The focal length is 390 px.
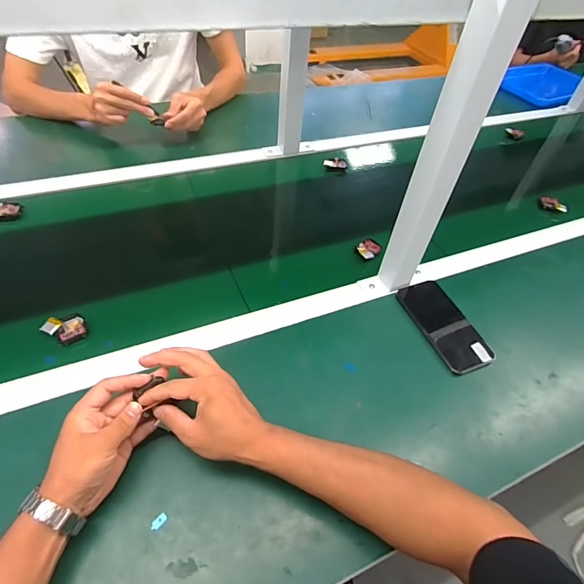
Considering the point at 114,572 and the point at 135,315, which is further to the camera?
the point at 135,315

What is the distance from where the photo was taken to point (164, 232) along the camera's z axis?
1.269 m

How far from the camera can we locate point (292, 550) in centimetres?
38.6

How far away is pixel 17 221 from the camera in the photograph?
0.681m

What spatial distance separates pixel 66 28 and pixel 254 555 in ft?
1.533

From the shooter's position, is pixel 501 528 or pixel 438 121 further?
pixel 438 121

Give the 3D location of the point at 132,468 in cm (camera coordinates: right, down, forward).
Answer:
(-17.2, 19.1, 42.2)

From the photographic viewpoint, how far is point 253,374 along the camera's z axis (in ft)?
1.651

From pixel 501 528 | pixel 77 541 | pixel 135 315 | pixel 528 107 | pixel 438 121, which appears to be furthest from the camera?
pixel 528 107

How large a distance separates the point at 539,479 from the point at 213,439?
3.471ft

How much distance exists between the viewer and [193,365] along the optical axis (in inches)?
16.16

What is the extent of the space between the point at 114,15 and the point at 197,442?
357 mm

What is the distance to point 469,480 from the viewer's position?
0.447m

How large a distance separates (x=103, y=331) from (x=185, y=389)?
21.5 cm

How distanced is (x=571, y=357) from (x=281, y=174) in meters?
0.671

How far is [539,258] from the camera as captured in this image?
2.171ft

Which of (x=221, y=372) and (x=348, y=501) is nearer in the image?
(x=348, y=501)

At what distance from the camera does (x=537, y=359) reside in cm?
54.6

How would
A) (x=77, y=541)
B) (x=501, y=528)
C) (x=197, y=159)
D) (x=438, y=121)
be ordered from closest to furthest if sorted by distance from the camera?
(x=501, y=528)
(x=77, y=541)
(x=438, y=121)
(x=197, y=159)

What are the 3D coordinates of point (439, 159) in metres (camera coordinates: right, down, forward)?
(0.174, -0.155, 0.452)

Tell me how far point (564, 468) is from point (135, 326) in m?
1.140

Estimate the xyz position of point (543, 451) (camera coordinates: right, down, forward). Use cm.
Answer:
(30.2, 19.1, 45.7)

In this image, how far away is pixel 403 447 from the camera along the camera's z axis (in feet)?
1.514
